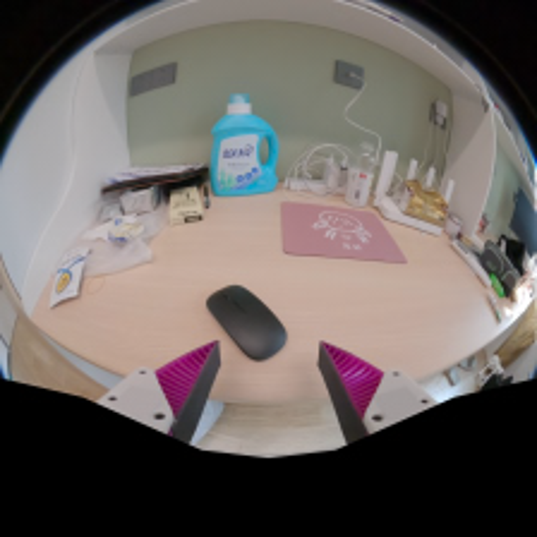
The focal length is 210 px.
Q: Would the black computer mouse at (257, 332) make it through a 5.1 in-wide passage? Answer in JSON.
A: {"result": true}
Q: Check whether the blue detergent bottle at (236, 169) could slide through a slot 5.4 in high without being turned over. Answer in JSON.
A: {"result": false}
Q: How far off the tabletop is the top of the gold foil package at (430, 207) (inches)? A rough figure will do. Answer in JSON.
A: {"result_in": 4}
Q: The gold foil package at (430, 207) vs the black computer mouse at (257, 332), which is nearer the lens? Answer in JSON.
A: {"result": "black computer mouse"}
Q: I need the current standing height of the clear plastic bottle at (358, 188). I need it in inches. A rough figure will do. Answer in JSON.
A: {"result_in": 7}
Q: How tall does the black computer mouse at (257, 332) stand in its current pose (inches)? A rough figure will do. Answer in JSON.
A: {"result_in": 1}
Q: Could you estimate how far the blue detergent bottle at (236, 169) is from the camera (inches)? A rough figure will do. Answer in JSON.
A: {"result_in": 19}
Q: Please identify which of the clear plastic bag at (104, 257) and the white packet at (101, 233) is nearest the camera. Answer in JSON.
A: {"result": "clear plastic bag"}
